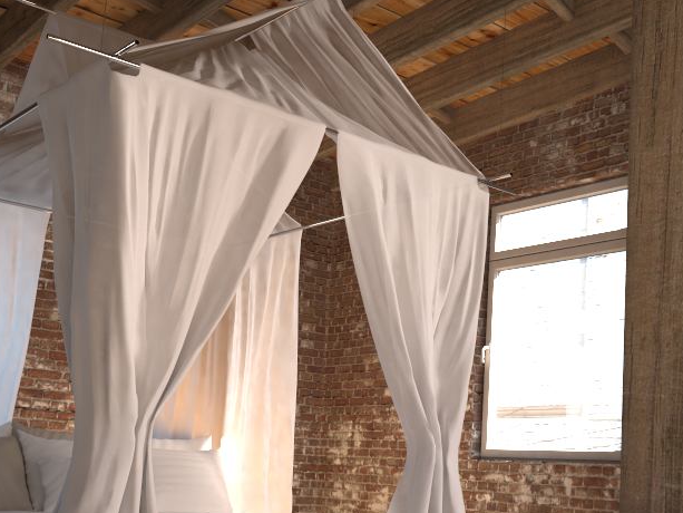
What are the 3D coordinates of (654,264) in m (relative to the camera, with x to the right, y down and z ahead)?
(0.84, 0.02, 2.60)

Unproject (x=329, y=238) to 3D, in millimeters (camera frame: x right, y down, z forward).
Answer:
(-99, -149, 8326)

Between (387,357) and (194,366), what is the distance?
2.21 meters

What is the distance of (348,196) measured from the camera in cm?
397

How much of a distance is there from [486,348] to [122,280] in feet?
12.9

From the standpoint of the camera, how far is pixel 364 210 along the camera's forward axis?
3.97m

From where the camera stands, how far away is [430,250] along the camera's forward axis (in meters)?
4.15

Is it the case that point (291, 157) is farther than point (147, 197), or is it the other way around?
point (291, 157)

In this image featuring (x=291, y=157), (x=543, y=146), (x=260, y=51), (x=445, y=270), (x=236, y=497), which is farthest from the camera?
(x=543, y=146)

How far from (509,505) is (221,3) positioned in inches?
138

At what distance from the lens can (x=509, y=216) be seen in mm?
6871

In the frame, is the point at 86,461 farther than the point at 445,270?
No

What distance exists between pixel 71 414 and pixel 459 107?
3479 mm

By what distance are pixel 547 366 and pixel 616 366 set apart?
557mm

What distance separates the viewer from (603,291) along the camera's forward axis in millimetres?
6086

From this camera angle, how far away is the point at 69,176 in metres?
3.66

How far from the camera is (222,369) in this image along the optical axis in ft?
20.0

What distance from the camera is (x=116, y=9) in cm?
617

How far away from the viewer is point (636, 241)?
8.72ft

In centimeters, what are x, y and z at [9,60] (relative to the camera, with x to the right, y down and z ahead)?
(-200, -117, 627)

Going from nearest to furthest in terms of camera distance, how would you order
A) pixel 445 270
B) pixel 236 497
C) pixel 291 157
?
pixel 291 157 → pixel 445 270 → pixel 236 497

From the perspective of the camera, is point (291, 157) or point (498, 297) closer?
point (291, 157)

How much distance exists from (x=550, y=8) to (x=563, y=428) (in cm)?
257
